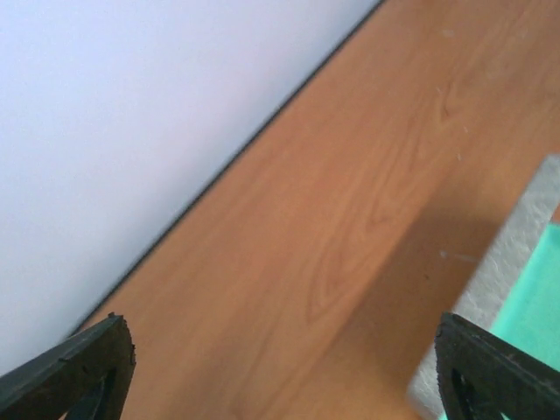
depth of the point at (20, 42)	26.8 centimeters
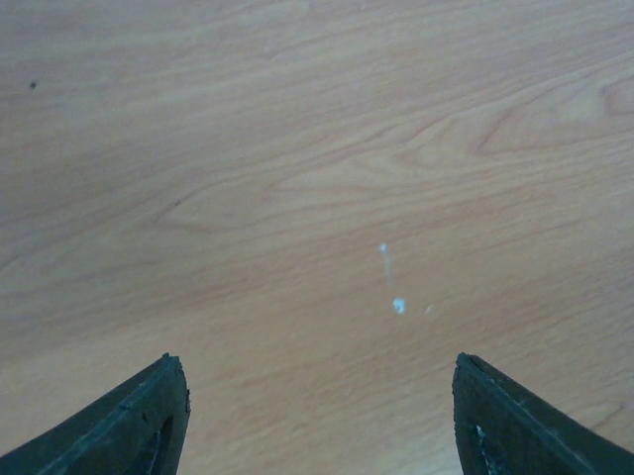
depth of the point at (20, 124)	23.1 centimeters
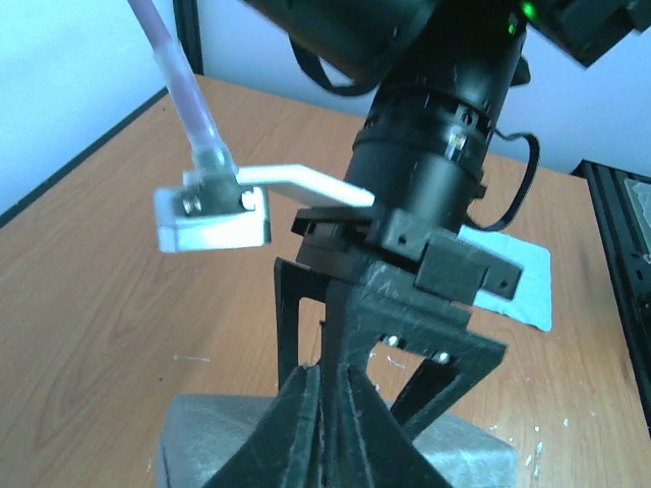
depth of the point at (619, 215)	58.7 centimeters
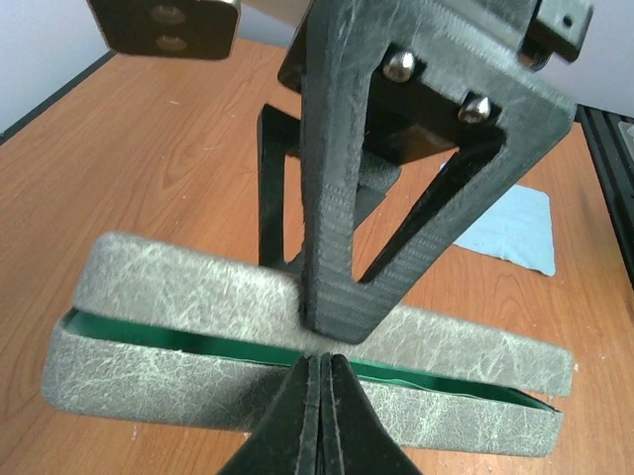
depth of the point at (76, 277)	33.8 centimeters
